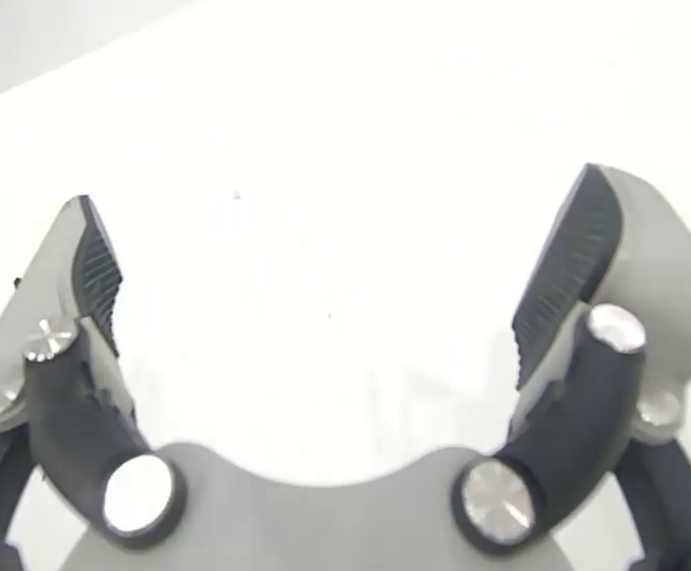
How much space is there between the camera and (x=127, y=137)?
1.205 feet

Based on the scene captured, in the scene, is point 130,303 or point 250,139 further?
point 130,303

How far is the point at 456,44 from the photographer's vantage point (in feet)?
0.77

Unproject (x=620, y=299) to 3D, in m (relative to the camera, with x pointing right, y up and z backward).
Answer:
(0.046, -0.001, -0.084)

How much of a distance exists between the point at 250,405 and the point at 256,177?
0.13 m

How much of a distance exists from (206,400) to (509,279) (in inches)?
7.34

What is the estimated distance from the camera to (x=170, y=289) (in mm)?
323

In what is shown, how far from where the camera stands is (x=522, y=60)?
0.22 m

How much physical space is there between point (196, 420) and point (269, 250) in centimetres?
10.8

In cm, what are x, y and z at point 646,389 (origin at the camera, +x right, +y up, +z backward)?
(4.7, -1.5, -8.4)

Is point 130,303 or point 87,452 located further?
point 130,303

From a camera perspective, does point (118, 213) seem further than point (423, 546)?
Yes

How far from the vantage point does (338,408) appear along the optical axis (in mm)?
256

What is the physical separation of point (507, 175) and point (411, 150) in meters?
0.05

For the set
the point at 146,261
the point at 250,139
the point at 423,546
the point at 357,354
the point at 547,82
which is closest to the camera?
the point at 423,546

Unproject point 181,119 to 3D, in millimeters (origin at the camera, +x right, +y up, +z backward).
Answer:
(-127, 129, -338)

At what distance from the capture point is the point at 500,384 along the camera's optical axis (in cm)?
22.1

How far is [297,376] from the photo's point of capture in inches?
10.60

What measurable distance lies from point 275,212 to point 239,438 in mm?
127

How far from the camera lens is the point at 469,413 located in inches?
8.92

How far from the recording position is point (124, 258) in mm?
350

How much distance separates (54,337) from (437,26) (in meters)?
0.24

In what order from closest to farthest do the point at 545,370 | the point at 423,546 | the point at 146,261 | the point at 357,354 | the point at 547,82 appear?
the point at 423,546
the point at 545,370
the point at 547,82
the point at 357,354
the point at 146,261
